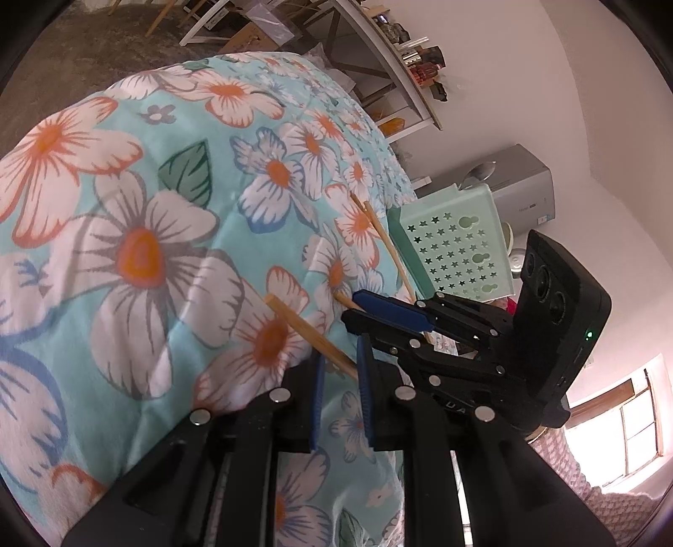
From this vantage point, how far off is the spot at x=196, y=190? 3.2 inches
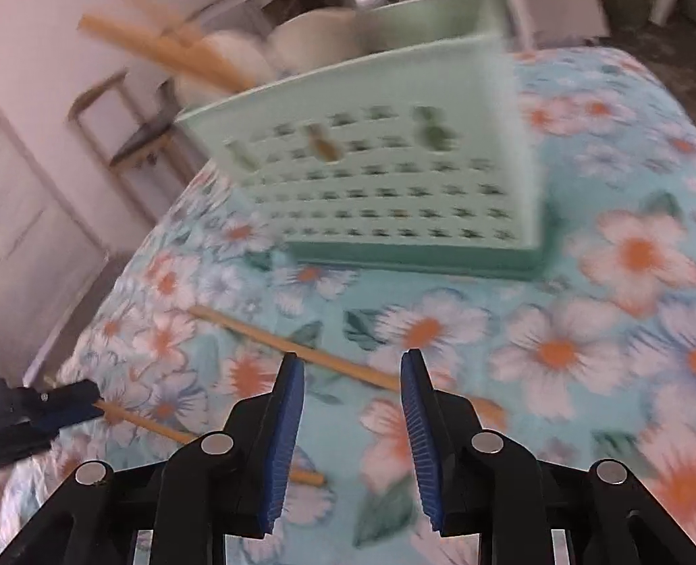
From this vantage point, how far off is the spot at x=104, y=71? 57.7 inches
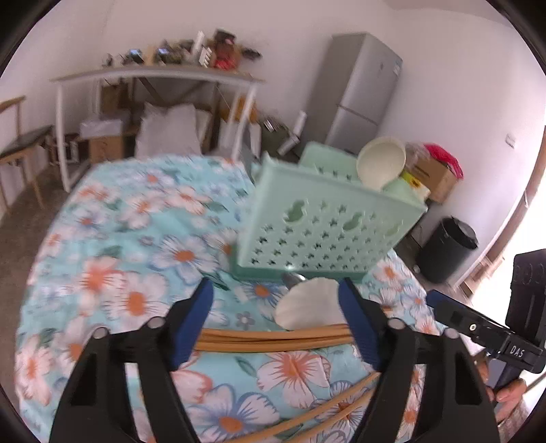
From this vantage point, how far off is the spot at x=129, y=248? 6.9 inches
